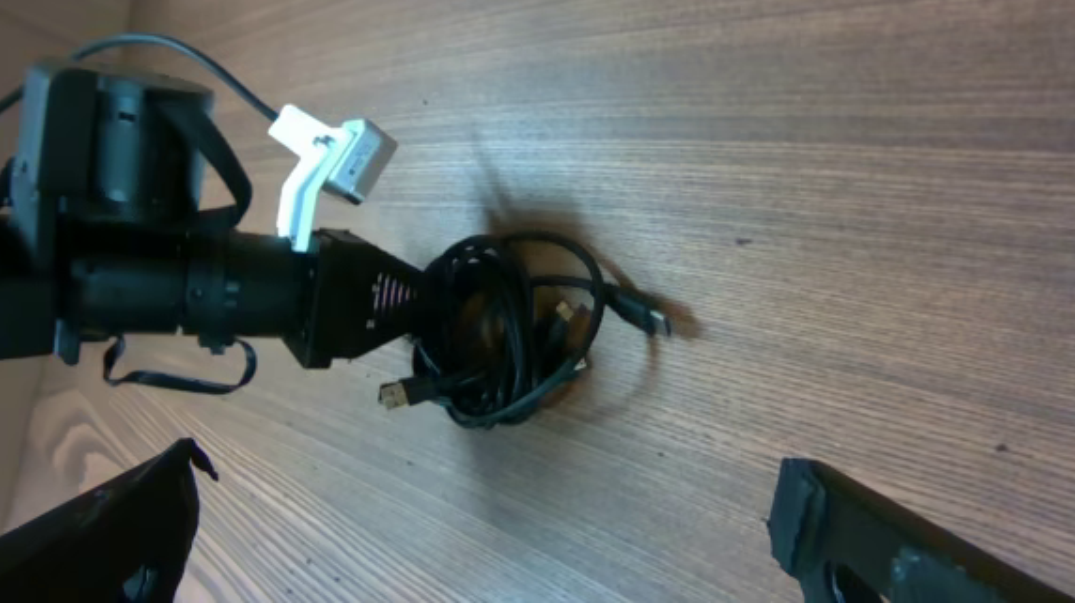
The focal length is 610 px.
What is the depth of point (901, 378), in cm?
24.7
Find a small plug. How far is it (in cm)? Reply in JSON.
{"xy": [636, 309], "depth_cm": 31.7}
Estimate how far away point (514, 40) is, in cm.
40.7
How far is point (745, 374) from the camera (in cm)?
28.4
